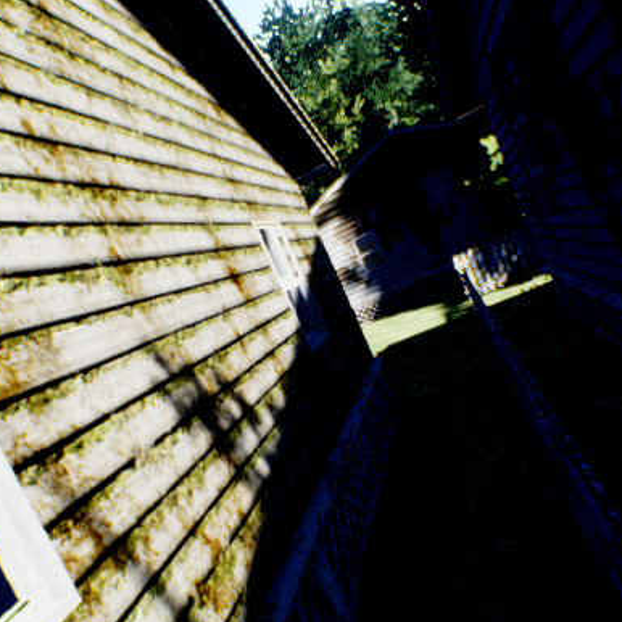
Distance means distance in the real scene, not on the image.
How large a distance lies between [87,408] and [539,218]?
332 inches

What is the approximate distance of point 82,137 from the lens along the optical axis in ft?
10.7

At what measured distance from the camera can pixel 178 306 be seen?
11.4 feet

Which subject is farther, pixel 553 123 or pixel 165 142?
pixel 553 123

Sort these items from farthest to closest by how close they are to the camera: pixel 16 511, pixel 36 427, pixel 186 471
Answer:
pixel 186 471, pixel 36 427, pixel 16 511

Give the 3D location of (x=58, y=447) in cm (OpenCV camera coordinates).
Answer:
(-106, 58, 210)

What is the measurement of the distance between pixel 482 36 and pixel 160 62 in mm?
4936

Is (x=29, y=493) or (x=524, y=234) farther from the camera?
(x=524, y=234)

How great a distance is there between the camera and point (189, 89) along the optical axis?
18.1ft

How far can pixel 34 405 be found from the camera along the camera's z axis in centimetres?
208

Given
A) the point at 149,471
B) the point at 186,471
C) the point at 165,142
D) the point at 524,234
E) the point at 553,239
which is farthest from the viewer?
the point at 524,234

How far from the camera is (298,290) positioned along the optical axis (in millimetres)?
6639

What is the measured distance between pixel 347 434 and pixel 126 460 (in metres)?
3.28

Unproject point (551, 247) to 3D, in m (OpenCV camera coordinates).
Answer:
(4.03, -1.04, 8.85)

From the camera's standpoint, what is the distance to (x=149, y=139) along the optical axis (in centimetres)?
413

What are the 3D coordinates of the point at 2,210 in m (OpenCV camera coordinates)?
(-1.43, -0.46, 2.38)

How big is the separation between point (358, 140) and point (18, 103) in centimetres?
5428

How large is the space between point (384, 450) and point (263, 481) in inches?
158

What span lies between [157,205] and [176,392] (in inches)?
59.0

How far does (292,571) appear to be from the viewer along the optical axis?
10.5 feet

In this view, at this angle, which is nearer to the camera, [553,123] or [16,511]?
[16,511]

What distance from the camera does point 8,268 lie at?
227 cm

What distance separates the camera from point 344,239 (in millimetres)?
21841
